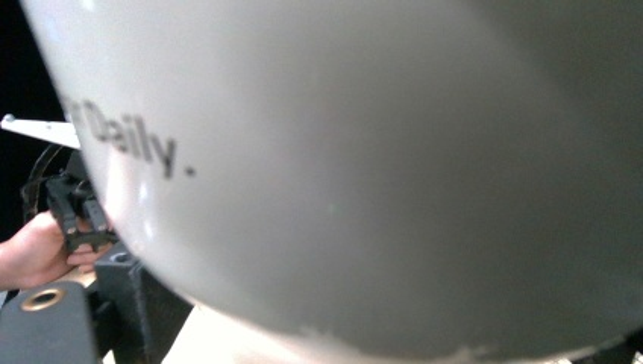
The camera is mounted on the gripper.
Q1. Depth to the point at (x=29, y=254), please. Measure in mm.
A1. Around 322 mm.

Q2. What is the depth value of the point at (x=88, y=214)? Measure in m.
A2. 0.304 m from the camera.

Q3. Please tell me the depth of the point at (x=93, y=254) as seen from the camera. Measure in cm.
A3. The point at (x=93, y=254) sits about 35.7 cm away.

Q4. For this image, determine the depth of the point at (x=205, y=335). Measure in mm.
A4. It's about 310 mm away.

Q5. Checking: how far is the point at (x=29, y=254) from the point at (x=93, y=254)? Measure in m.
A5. Around 0.052 m.

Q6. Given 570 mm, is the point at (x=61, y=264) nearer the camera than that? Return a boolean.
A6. true

